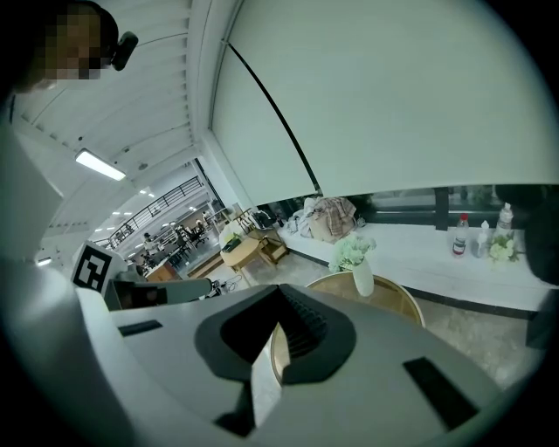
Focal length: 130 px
Please estimate how far the surface at (290,227) lies from the surface at (356,221).
A: 0.392 m B: 0.786 m
B

Work out how far the surface at (362,166) is from the surface at (229,270).
A: 2.631 m B: 5.036 m C: 1.375 m D: 0.718 m
A

Which is farther from the spot the photo was taken from, the surface at (290,227) or the surface at (356,221)?
A: the surface at (356,221) B: the surface at (290,227)
B

